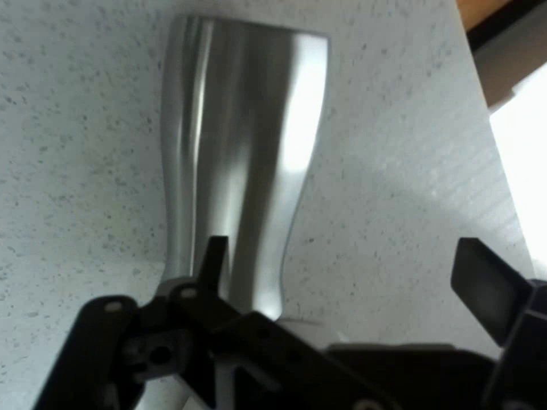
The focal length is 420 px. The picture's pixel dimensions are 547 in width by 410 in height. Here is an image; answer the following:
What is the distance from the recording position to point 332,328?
365 millimetres

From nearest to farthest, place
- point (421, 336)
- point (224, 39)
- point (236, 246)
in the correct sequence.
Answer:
point (224, 39) < point (236, 246) < point (421, 336)

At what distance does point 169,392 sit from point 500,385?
0.308m

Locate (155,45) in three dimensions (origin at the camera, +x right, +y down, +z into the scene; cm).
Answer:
(-6.6, -9.0, 23.4)

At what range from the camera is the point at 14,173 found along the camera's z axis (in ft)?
0.766

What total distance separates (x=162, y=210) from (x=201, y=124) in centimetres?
6.9

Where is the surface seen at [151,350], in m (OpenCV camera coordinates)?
(-0.033, 0.039, 0.112)

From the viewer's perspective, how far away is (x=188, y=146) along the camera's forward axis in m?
0.241

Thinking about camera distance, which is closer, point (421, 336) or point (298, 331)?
point (298, 331)

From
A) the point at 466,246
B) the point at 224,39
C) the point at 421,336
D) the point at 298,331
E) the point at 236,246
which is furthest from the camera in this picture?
the point at 421,336

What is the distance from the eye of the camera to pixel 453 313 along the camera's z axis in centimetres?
41.9

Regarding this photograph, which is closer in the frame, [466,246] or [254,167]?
[466,246]

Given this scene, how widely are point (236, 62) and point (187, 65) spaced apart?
0.088 feet

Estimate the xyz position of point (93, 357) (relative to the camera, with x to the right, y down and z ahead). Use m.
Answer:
(-0.038, 0.033, 0.088)

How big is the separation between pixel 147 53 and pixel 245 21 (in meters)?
0.058

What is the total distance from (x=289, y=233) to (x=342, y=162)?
6.5cm

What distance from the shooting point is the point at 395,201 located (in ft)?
1.111

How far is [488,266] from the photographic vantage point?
0.138 metres

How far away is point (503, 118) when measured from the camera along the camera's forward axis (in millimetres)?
380

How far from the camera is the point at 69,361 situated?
8.7cm

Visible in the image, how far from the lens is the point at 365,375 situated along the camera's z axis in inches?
3.46

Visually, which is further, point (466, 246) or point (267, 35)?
point (267, 35)

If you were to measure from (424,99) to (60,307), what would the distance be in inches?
11.58
